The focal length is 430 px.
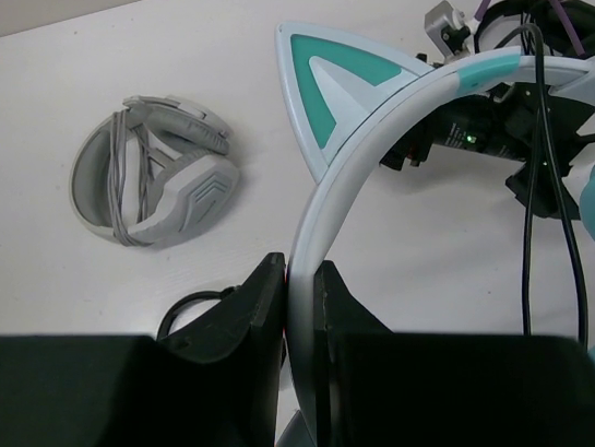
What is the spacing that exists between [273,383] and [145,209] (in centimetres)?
51.0

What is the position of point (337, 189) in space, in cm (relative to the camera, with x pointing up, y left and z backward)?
(1.1, -1.3, -13.3)

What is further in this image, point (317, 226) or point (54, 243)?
point (54, 243)

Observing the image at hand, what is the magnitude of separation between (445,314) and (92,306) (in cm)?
45.2

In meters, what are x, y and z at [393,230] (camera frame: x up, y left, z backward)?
(-0.009, -0.126, -0.559)

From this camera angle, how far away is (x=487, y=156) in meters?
0.57

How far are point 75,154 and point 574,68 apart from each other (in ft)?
2.08

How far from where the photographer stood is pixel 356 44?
0.14 metres

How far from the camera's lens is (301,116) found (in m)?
0.14

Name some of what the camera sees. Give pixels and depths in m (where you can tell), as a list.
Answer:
- thin black cable (527, 201)
- white plastic headband (404, 114): 0.135 m

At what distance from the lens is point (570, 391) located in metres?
0.03

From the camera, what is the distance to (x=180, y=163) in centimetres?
51.1

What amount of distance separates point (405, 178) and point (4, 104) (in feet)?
1.97

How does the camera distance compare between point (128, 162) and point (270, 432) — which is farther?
point (128, 162)

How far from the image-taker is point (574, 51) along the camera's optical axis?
0.53 metres

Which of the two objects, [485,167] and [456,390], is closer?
[456,390]

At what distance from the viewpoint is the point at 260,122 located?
61.3 centimetres

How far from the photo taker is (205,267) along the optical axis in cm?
56.7
